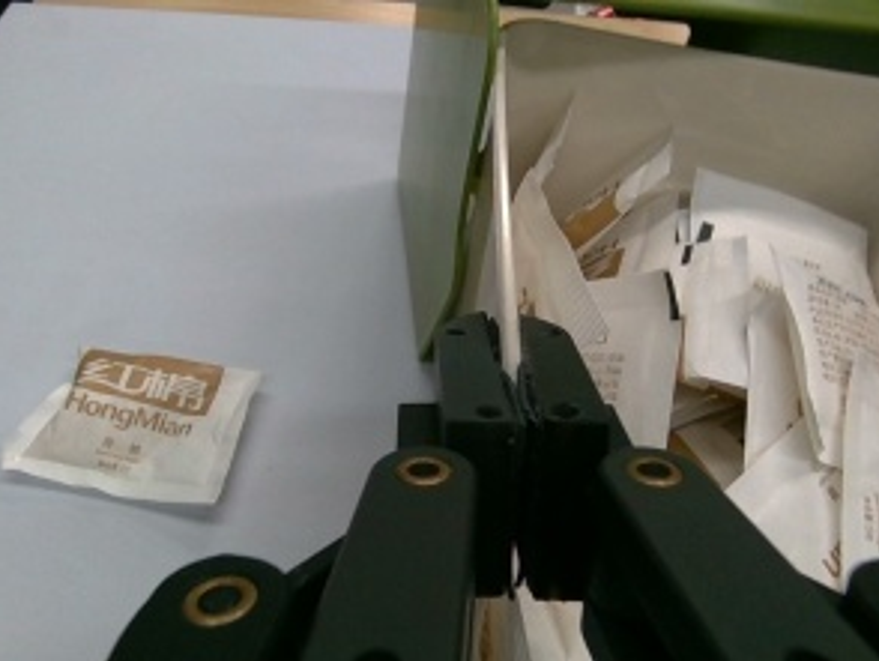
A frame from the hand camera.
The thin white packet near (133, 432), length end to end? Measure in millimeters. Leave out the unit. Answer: 62
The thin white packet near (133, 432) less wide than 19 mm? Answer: No
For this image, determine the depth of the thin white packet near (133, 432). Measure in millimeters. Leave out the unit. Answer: 196
